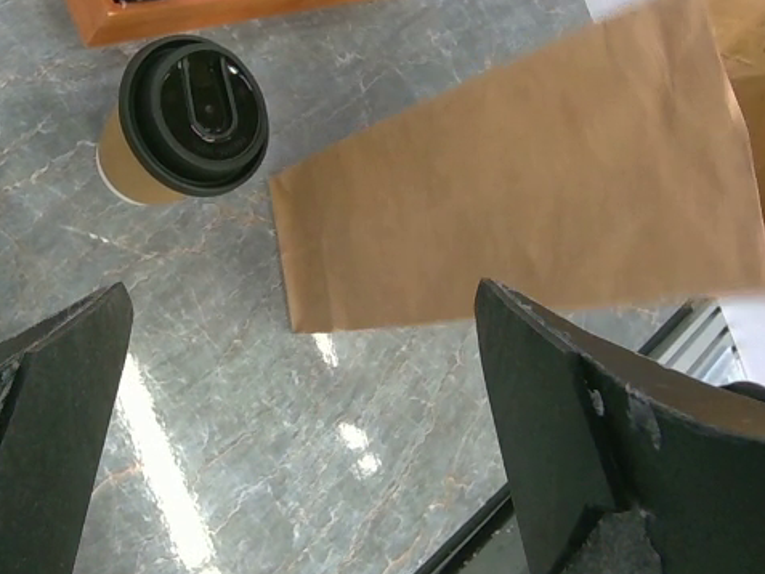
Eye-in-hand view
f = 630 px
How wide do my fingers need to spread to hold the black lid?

7.9 cm.

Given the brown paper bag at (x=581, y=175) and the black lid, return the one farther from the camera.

The black lid.

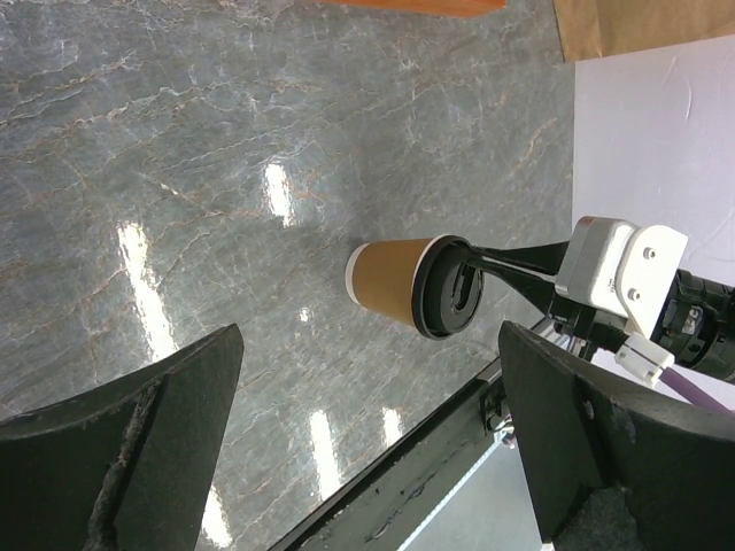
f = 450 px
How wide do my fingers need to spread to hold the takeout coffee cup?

7.4 cm.

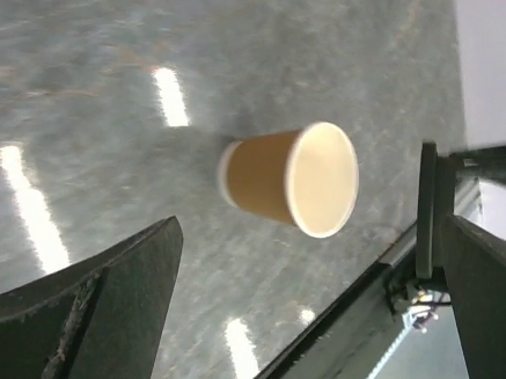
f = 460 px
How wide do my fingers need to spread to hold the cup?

7.5 cm.

